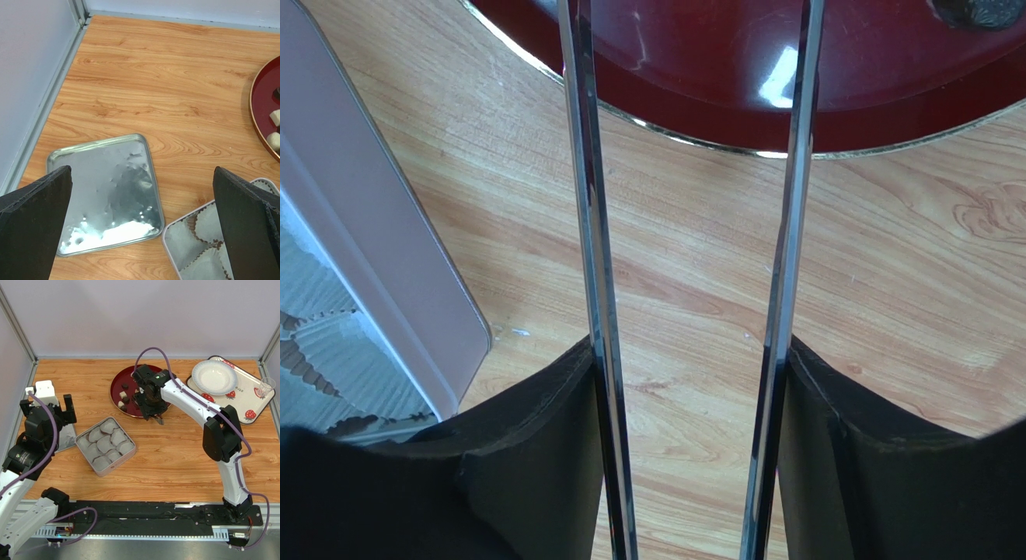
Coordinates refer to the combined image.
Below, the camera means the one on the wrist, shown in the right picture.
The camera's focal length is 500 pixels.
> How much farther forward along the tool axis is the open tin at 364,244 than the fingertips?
approximately 1.7 in
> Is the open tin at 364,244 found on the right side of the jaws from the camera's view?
nope
